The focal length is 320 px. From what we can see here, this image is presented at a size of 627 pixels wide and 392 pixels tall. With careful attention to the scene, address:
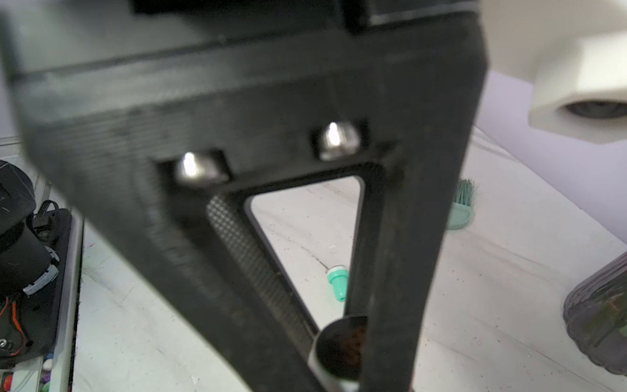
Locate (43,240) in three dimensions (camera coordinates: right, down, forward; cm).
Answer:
(-32.1, 5.3, 43.4)

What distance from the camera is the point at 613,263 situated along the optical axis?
0.30m

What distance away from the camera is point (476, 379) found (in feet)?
0.99

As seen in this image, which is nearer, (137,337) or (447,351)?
(447,351)

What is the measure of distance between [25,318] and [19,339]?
0.02 meters

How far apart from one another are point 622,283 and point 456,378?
0.19 meters

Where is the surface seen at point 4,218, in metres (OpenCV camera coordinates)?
(-0.279, 0.022, 0.335)

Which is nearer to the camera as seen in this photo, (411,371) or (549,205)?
(411,371)

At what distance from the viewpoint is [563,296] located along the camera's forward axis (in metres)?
0.37

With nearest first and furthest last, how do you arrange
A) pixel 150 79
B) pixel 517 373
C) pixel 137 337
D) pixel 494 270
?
pixel 150 79
pixel 517 373
pixel 137 337
pixel 494 270

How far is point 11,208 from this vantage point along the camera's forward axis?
34.0cm

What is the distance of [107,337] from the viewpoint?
0.36m

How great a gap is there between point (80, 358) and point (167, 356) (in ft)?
0.27

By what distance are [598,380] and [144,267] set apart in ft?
1.47

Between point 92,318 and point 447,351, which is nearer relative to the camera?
point 447,351

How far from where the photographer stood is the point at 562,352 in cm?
31.6

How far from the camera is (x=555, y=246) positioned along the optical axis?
0.42m

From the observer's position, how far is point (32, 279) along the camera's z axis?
0.39 m

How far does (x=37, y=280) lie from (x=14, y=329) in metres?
0.05

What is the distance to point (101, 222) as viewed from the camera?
1.85 inches

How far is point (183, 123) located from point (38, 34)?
18 millimetres

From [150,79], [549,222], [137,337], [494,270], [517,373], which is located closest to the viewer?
[150,79]

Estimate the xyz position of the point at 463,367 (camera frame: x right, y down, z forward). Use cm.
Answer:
(16.1, 17.1, 31.2)
